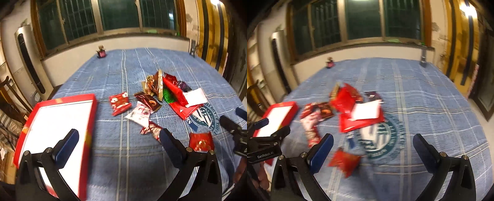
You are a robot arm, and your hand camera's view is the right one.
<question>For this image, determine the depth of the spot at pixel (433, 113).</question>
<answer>237 millimetres</answer>
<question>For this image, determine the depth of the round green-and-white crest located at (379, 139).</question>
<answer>195 millimetres</answer>
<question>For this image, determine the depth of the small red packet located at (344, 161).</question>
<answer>141 millimetres</answer>
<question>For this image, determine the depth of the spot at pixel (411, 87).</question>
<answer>315 millimetres</answer>
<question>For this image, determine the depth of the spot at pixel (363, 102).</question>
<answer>285 millimetres</answer>
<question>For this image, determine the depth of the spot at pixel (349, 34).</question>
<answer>1187 millimetres</answer>
